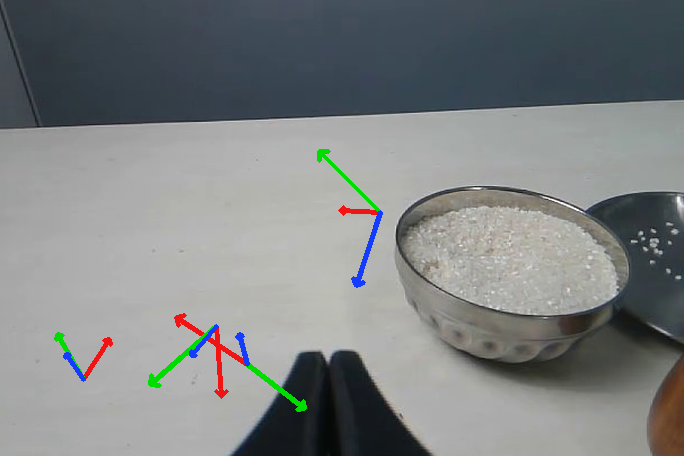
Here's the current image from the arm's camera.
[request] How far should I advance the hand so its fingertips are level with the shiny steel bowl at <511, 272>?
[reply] Around 20.4 cm
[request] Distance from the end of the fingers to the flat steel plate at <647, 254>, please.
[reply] Around 39.1 cm
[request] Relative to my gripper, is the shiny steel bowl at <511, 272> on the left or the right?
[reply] Right
